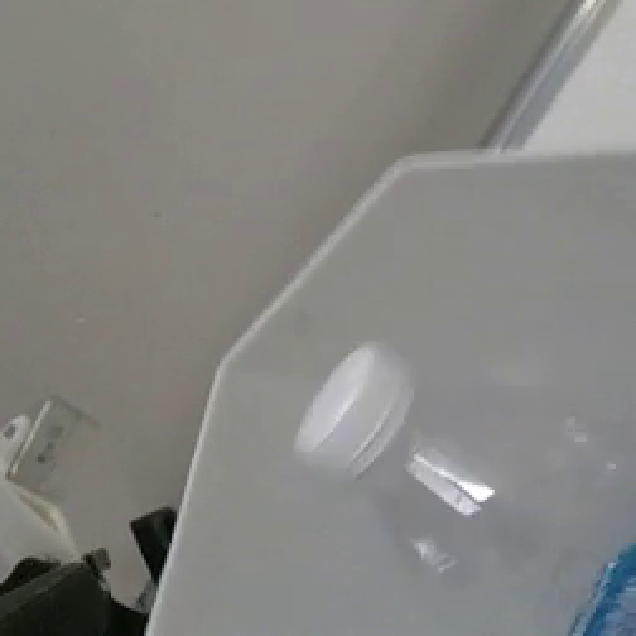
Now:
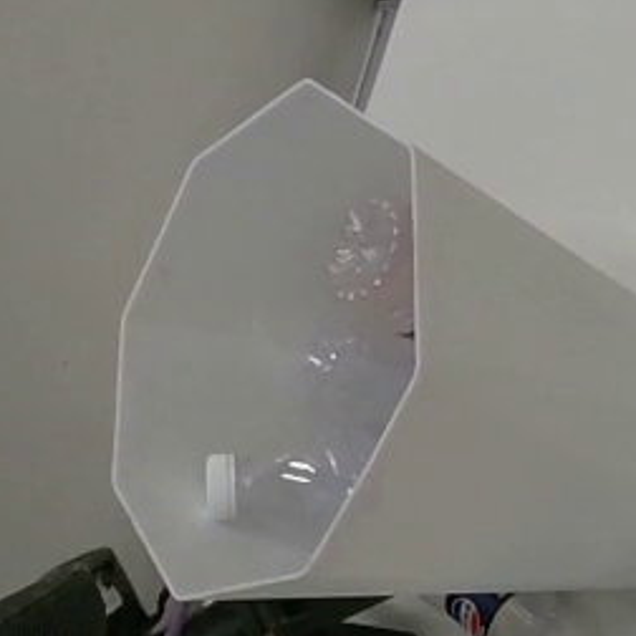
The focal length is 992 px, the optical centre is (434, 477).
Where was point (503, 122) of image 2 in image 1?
out of view
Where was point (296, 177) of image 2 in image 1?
[564, 257]
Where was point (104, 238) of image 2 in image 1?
[240, 67]
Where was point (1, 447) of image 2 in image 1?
[52, 309]
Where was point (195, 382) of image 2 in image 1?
[303, 490]
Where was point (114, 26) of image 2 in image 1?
out of view
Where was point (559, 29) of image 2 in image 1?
out of view
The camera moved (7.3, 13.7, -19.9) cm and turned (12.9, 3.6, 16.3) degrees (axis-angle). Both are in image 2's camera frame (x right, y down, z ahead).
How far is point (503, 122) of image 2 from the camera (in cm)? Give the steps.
Same point in image 1: out of view, so can't triangulate
Depth by eye ≈ 73.7 cm
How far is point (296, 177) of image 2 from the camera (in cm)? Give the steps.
Same point in image 1: (564, 257)
Lens distortion: small
Without the rotation = (564, 257) rotated by (-12.9, -3.6, -16.3) degrees = (465, 464)
Shift in y = 464 - 177 = 287 px
Pixels from centre = 464 - 477 = -13 px
Depth = (focal length * move down - pixels from centre * move ahead) / shift = (992 * 13.7 - (-13) * (-19.9)) / 287 = (13590.4 - 258.7) / 287 = 13331.7 / 287 = 46.5 cm
